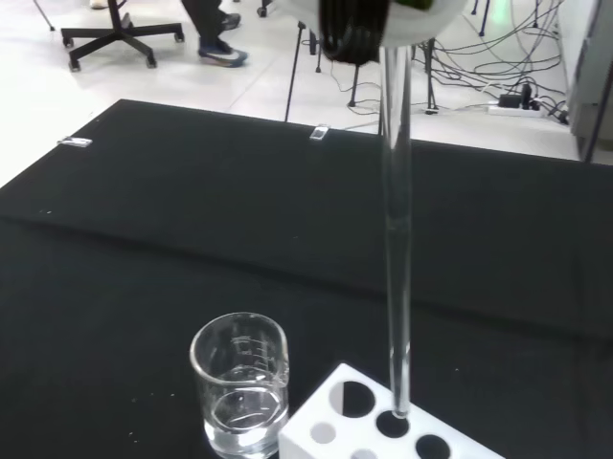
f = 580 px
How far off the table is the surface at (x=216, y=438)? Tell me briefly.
Its height is 26 millimetres.
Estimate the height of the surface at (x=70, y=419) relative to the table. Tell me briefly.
Its height is 0 millimetres.
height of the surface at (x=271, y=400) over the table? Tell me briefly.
Its height is 65 millimetres.
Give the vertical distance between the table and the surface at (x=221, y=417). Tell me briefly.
Its height is 58 millimetres.
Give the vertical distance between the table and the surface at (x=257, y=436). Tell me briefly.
It's 35 millimetres up.
